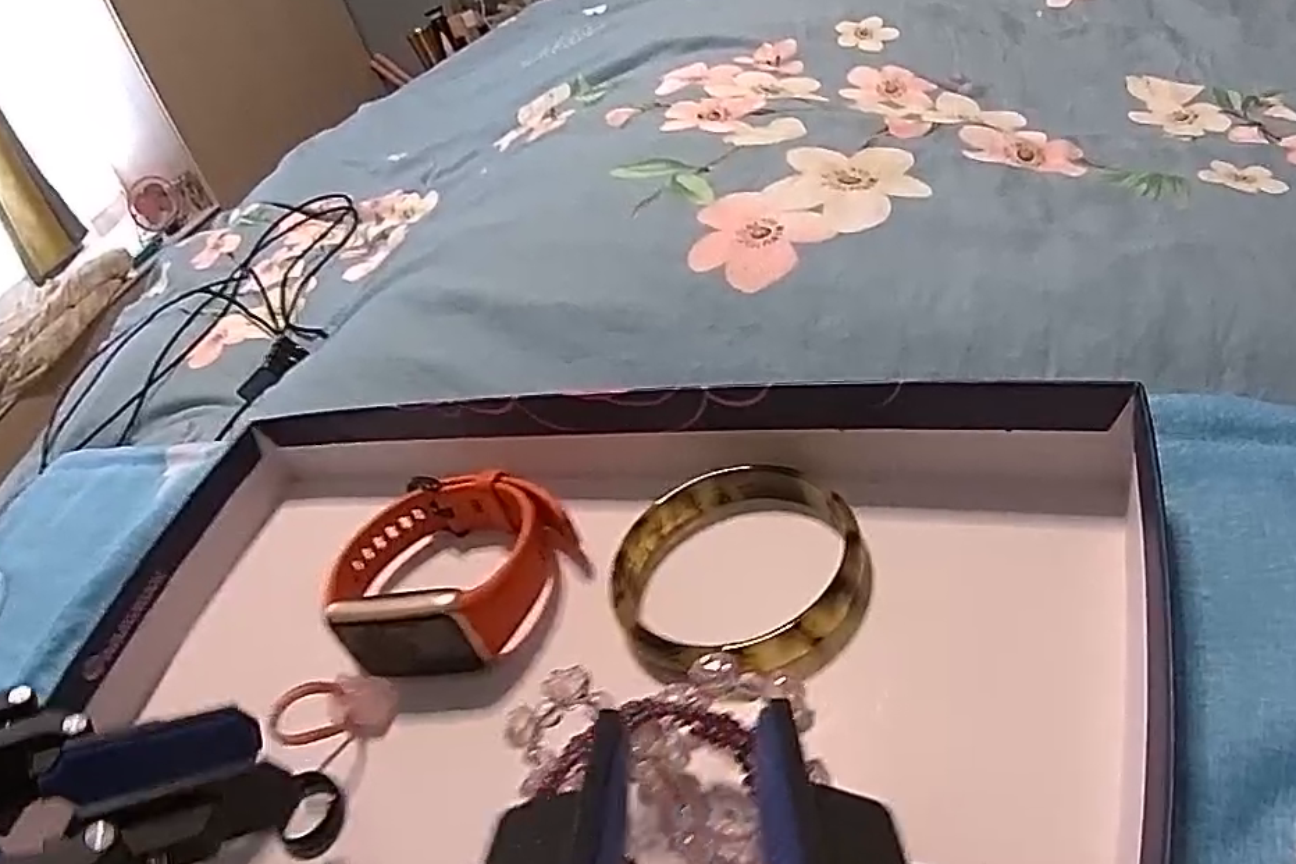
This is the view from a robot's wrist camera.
1. open gripper how much for the watch at (x=462, y=626) (cm)?
6.8 centimetres
2. What distance is the watch at (x=462, y=626) from the camera at (cm)?
20.0 centimetres
